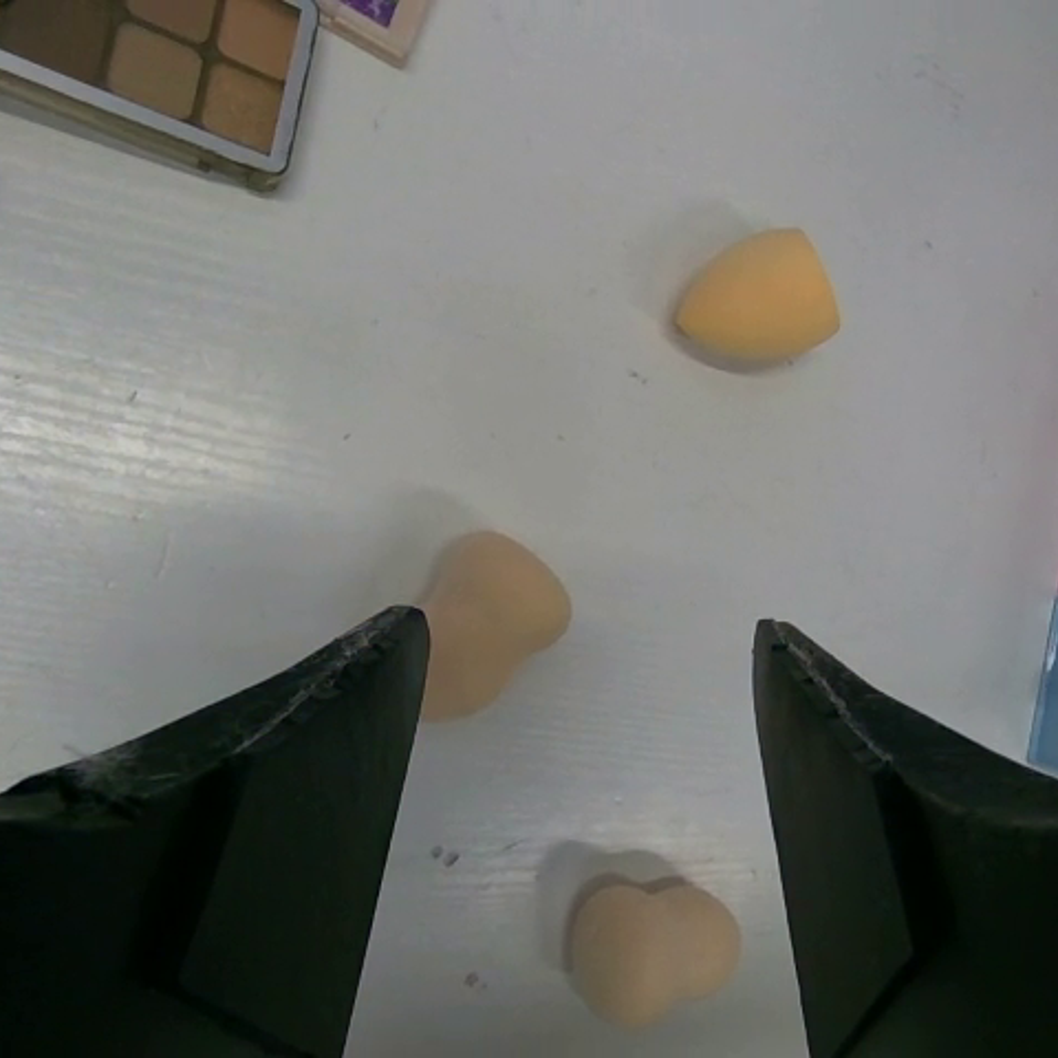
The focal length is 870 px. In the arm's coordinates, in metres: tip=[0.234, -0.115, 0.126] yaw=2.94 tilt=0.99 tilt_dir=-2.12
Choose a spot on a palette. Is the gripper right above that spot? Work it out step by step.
Palette: at (195, 82)
Where the gripper would land: (437, 605)
Gap right in the picture ≈ -0.062 m
Gap up in the picture ≈ 0.131 m
Picture right, in the arm's axes = (cos(yaw), sin(yaw)) = (cos(2.94), sin(2.94)) = (-0.980, 0.200)
Picture up, in the arm's axes = (-sin(yaw), cos(yaw)) = (-0.200, -0.980)
Move = gap right · picture right + gap up · picture up = -0.062 · (-0.980, 0.200) + 0.131 · (-0.200, -0.980) = (0.035, -0.141) m
Target = tip + move = (0.234, -0.115) + (0.035, -0.141) = (0.269, -0.256) m
Length of the move = √(0.035² + (-0.141)²) = 0.145 m
Lined up (within 0.02 m)? 0.145 ≥ 0.02, so no
